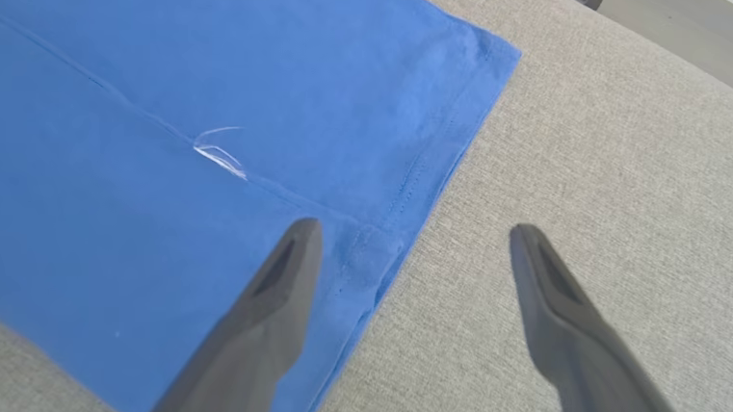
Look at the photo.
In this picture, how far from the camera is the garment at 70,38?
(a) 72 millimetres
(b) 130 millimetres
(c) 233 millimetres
c
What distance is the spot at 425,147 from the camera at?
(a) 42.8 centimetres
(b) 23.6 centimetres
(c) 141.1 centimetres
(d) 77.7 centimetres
b
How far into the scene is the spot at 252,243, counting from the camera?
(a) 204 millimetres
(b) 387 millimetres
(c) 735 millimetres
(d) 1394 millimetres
a
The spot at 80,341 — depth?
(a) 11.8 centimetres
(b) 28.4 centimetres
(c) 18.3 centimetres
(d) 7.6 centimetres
c
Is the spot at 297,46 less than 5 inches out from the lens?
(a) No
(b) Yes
a
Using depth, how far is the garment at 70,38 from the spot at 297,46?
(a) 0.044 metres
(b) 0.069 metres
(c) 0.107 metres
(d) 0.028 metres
c
